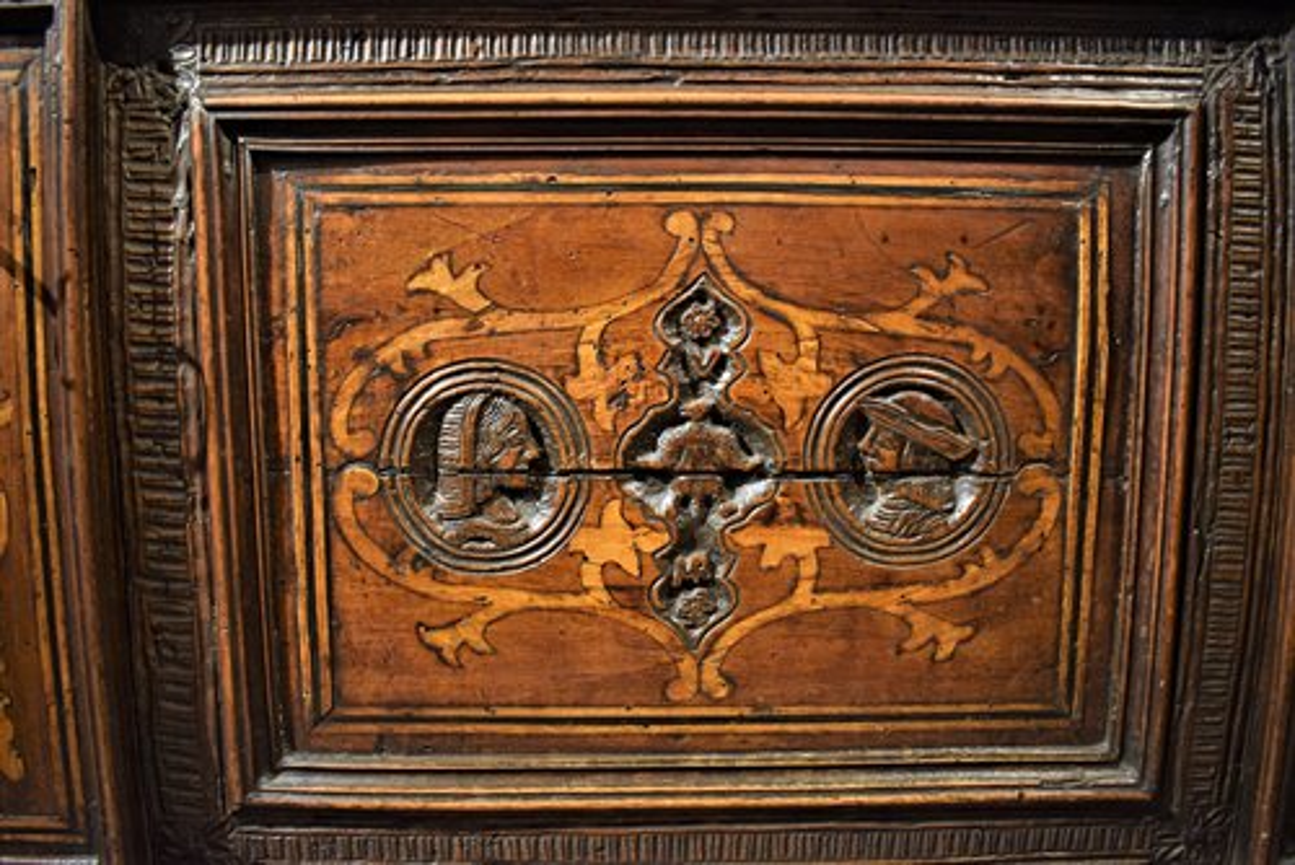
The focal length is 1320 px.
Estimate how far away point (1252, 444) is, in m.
0.68
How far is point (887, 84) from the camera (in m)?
0.66
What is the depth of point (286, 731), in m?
0.70
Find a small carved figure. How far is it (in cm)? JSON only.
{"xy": [912, 464], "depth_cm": 68.6}
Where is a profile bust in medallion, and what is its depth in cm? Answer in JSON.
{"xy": [483, 470], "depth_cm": 68.3}
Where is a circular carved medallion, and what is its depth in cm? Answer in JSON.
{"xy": [485, 467], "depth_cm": 68.3}
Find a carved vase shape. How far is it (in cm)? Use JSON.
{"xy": [700, 459], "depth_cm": 68.3}
